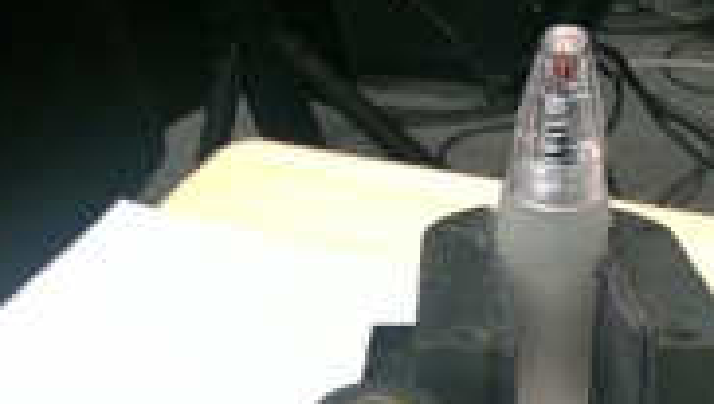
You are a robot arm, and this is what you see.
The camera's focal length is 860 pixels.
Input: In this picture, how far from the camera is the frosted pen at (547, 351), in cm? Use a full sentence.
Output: The depth of the frosted pen at (547, 351) is 9.5cm.
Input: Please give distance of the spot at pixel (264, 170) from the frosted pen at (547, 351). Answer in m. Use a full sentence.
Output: Measured point to point, the spot at pixel (264, 170) and the frosted pen at (547, 351) are 0.463m apart.
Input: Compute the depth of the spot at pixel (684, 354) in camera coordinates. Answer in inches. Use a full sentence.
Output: The distance between the lens and the spot at pixel (684, 354) is 2.8in.
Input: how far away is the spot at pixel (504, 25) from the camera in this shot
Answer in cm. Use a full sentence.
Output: The distance between the lens and the spot at pixel (504, 25) is 149.4cm.
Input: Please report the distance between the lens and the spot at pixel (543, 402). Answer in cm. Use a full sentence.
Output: The spot at pixel (543, 402) has a depth from the camera of 10.0cm.
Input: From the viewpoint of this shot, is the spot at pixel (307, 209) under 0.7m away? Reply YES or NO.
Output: YES
